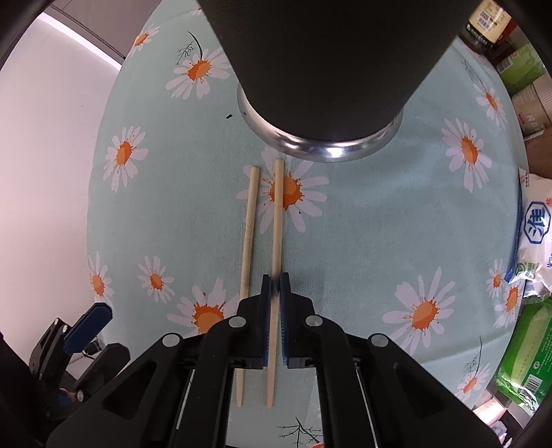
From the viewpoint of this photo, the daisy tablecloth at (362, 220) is 11.0cm away.
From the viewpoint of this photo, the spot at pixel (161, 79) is 12.7cm away.
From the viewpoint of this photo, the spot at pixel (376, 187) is 10.8cm away.
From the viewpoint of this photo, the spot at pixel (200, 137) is 12.3cm away.
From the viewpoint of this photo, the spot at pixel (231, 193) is 12.0cm away.
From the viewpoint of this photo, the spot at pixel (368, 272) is 11.0cm away.
